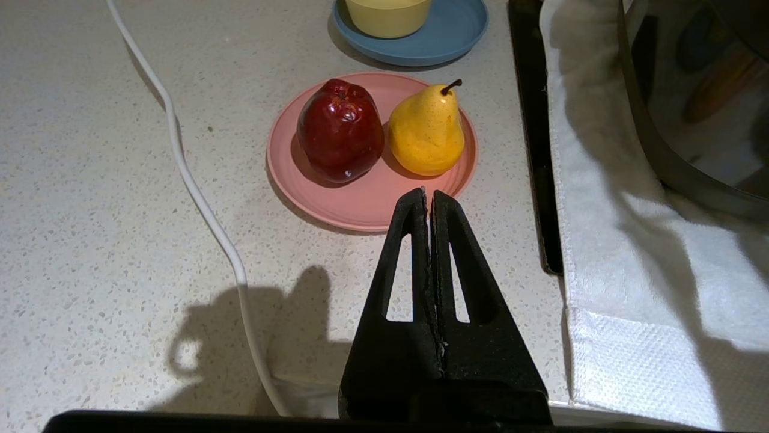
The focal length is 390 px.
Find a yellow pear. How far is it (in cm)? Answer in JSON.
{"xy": [425, 125], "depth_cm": 32.9}
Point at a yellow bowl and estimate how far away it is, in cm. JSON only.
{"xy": [388, 18], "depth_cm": 46.4}
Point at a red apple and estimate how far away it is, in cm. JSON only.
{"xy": [340, 133], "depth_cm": 31.2}
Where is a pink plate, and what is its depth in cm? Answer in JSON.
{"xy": [353, 205], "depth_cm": 36.0}
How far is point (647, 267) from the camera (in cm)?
33.4
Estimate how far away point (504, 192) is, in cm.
38.2
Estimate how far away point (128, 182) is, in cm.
36.8
